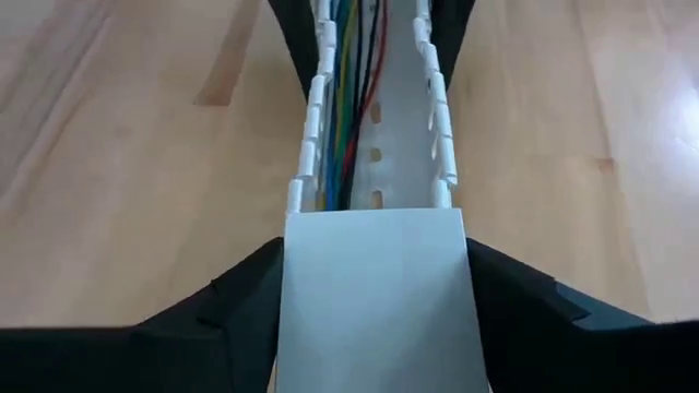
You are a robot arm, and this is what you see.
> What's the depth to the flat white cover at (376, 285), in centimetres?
9.3 cm
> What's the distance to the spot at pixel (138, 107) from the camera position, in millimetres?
188 mm
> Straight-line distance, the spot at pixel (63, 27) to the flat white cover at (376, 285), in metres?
0.259 m
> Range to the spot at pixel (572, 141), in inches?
6.2 in
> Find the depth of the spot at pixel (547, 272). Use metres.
0.137 m
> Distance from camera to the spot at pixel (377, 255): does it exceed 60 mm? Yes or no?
yes
